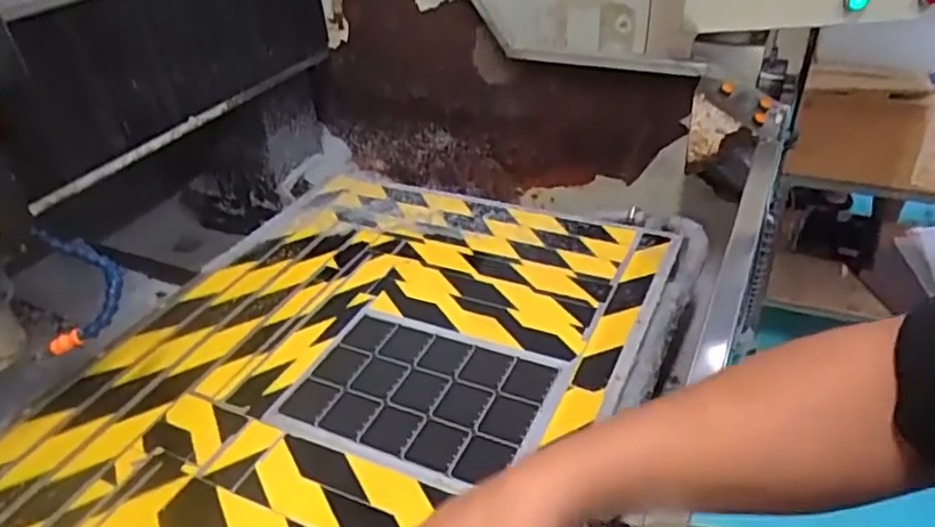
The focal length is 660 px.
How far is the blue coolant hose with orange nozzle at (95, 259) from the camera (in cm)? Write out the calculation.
Endpoints: (41, 228), (58, 355)
Actual size ≈ 13.7 cm
Size in pixels = √((58 − 41)² + (355 − 228)²) = 128 px
Distance from the camera = focal length × actual size / size in pixels = 660 × 13.7 / 128 = 70.6 cm
